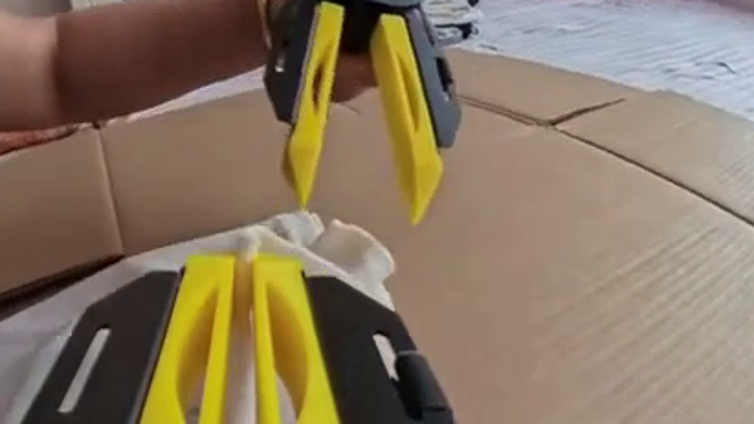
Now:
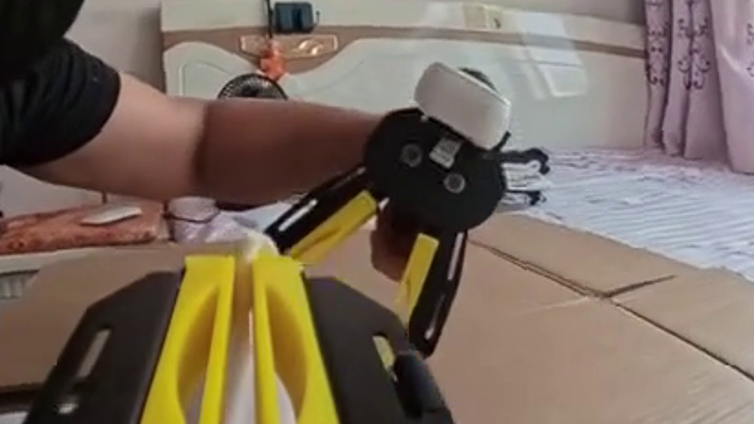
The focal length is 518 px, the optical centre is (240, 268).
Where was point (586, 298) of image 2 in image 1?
[530, 127]
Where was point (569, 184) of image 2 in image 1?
[501, 14]
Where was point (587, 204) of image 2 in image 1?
[522, 33]
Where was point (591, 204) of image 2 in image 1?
[525, 33]
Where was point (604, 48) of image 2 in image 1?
out of view
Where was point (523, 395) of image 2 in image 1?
[475, 235]
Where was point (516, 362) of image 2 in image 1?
[463, 201]
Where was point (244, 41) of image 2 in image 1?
out of view
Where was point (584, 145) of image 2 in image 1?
out of view
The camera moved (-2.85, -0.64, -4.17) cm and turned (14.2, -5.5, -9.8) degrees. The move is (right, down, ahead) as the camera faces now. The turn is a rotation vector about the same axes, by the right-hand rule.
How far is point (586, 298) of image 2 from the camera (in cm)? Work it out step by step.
Match in image 1: (530, 127)
Lens distortion: too large to triangulate
Depth ≈ 69.2 cm
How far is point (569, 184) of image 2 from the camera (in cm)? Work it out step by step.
Match in image 1: (501, 14)
Lens distortion: too large to triangulate
Depth ≈ 160.9 cm
